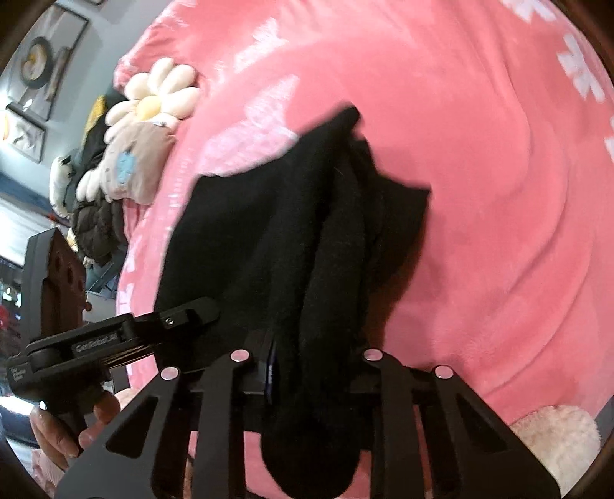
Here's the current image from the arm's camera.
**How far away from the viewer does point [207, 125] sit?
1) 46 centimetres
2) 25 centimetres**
1

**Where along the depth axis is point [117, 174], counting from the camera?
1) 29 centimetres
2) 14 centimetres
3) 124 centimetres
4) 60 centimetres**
4

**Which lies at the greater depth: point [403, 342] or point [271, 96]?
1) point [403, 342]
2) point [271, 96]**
2

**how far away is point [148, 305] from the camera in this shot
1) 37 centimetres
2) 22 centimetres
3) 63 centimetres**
1

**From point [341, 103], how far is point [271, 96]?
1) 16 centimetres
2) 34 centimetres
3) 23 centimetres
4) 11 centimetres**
1

